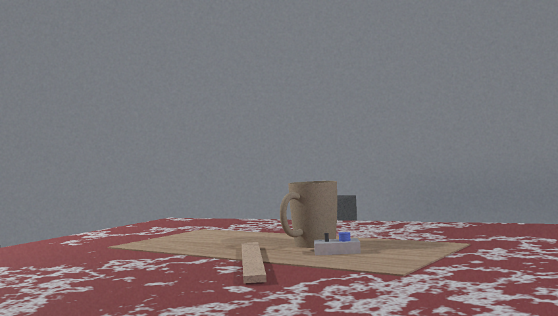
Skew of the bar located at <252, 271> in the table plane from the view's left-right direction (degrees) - 86°
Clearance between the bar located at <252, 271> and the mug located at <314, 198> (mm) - 43 millimetres
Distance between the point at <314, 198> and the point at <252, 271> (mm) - 217 millimetres
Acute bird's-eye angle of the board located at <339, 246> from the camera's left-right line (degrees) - 2°
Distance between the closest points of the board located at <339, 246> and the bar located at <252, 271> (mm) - 75 millimetres
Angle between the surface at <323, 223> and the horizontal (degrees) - 86°
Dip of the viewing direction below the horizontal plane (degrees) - 0°
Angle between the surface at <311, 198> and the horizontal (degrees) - 88°
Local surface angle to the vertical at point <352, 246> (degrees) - 0°
